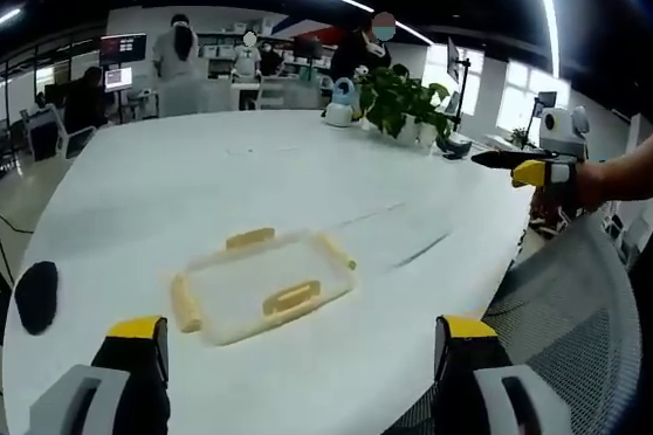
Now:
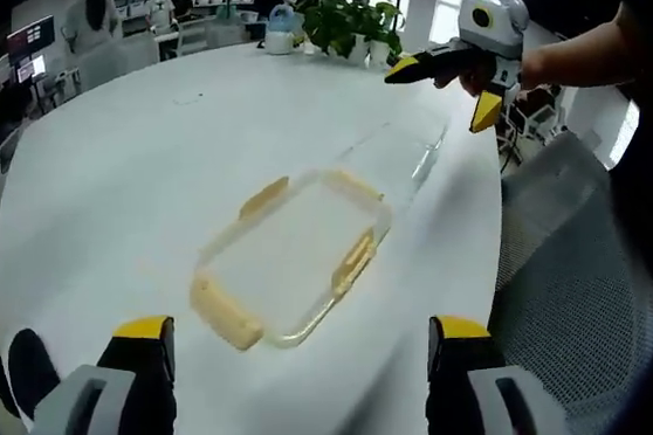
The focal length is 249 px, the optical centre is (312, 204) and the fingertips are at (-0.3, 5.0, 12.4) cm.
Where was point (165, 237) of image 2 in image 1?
[172, 246]
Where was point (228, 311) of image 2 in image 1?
[186, 302]
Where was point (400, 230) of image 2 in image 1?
[355, 296]
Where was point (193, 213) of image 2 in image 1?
[199, 237]
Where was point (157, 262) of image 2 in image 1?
[158, 259]
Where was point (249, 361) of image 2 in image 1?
[184, 340]
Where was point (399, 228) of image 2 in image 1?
[355, 294]
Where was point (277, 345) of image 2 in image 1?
[209, 339]
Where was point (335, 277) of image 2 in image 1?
[266, 306]
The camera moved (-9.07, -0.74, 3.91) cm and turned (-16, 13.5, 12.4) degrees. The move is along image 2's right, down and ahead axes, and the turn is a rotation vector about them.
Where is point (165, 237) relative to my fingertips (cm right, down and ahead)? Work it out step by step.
Match in image 1: (172, 246)
Lens distortion: significant, but it mostly cancels in the depth
Without the rotation = (172, 246) rotated by (16, -13.5, -12.4) degrees = (94, 218)
Disparity in x = 94 - 165 = -71 px
Pixels from centre = 94 - 312 = -218 px
Depth = (focal length * move right - pixels from centre * move ahead) / disparity = (249 * (-9.07) - (-218) * 3.91) / (-71) = (-2258.43 - (-852.38)) / (-71) = -1406.05 / (-71) = 19.8 cm
Right of the camera ≈ -13.4 cm
Down from the camera ≈ 3.1 cm
From the fingertips = (right, down, depth) - fingertips = (-13.4, 3.1, 19.8) - (-0.3, 5.0, 12.4) = (-13.1, -1.9, 7.4) cm
If I closed now, would that point be between the fingertips? no
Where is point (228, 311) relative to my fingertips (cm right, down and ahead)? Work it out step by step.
Match in image 1: (186, 302)
Lens distortion: too large to triangulate
Estimated depth ≈ 15.2 cm
Right of the camera ≈ -5.7 cm
Down from the camera ≈ 7.3 cm
From the fingertips = (right, down, depth) - fingertips = (-5.7, 7.3, 15.2) - (-0.3, 5.0, 12.4) = (-5.4, 2.3, 2.8) cm
If I closed now, would that point be between the fingertips? no
